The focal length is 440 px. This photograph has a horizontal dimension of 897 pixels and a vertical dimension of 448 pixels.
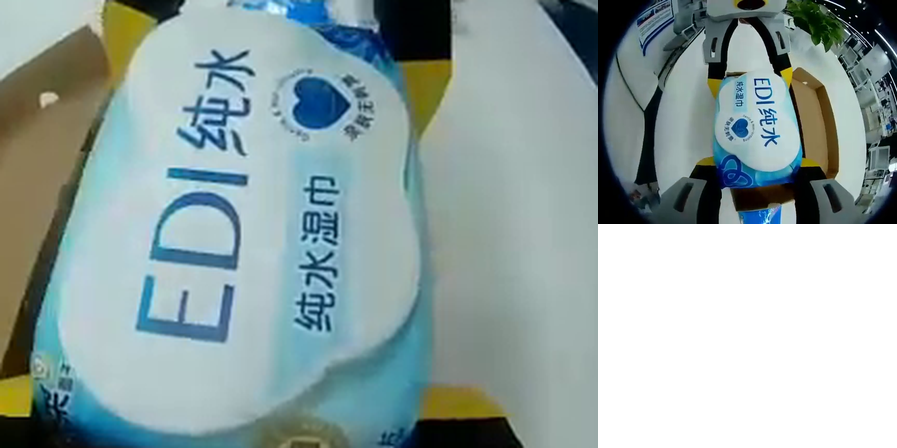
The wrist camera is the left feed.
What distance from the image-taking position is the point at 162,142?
0.309ft

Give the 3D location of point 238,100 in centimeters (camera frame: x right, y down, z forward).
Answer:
(-1.4, -2.9, 10.0)

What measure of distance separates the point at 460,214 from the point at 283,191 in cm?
24.8

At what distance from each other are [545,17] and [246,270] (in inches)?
23.96

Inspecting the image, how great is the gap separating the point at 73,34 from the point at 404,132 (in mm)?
245

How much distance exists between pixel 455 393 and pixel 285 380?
0.046 m

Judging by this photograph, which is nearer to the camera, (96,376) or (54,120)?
(96,376)

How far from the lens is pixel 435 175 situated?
1.078ft

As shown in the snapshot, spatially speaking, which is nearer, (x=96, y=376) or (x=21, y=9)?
(x=96, y=376)

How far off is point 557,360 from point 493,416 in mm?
210

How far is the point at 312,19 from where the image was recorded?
34.0 centimetres

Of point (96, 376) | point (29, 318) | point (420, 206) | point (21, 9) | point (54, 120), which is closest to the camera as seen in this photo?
point (96, 376)

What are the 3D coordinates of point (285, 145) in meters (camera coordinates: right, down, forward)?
(-0.003, -0.017, 0.097)

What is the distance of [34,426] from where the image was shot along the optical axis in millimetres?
71

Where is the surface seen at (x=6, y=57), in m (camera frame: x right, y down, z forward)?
(-0.373, -0.217, 0.446)

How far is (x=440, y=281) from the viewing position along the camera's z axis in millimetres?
278

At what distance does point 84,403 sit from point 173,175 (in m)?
0.053

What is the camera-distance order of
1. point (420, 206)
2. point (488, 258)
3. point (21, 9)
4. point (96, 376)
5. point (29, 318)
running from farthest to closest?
point (21, 9) > point (488, 258) > point (29, 318) > point (420, 206) > point (96, 376)

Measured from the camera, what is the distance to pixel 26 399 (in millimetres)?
80

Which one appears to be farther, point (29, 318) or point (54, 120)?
point (54, 120)

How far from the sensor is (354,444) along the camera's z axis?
0.269 feet

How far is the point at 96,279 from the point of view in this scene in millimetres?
82

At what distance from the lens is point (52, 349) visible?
0.080 metres
